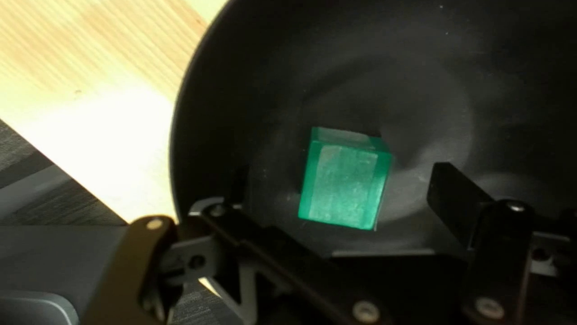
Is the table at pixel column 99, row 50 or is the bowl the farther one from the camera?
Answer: The table.
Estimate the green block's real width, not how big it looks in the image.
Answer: Approximately 0.039 m.
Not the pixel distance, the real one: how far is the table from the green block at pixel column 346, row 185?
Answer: Approximately 0.156 m.
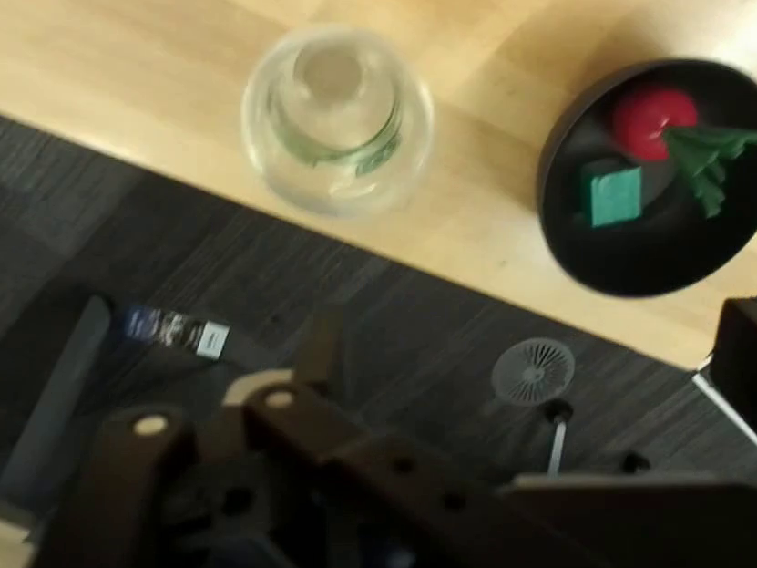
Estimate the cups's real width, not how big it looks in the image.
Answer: Approximately 0.124 m.
